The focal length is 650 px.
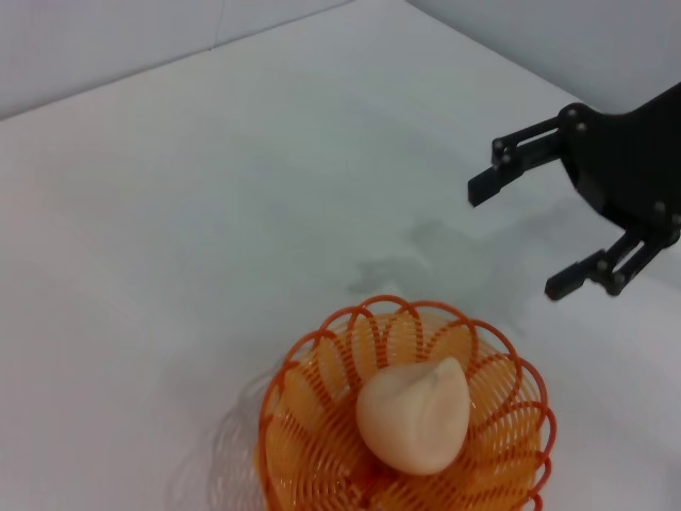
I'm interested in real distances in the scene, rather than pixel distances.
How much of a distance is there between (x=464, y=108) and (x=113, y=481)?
1.724ft

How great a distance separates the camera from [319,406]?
1.296ft

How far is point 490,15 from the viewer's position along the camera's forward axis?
2.728 ft

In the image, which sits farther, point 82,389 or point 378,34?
point 378,34

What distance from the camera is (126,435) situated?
35.1cm

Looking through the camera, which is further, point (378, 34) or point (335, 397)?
point (378, 34)

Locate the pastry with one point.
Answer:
[415, 415]

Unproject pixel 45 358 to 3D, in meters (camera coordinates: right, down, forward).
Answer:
(-0.164, 0.057, 0.372)

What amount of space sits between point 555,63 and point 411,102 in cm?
25.1

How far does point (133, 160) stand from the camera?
1.660 ft

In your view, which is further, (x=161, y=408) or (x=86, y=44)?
(x=86, y=44)

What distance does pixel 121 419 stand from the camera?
0.357 metres

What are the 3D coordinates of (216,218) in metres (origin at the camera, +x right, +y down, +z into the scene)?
(-0.088, -0.030, 0.488)

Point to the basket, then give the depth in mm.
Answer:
(319,437), 382 mm

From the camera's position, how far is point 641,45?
0.755 metres

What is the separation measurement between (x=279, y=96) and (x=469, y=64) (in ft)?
0.929

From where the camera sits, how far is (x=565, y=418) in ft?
1.428

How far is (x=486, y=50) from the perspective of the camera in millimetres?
832

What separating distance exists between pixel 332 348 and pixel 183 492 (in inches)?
4.88
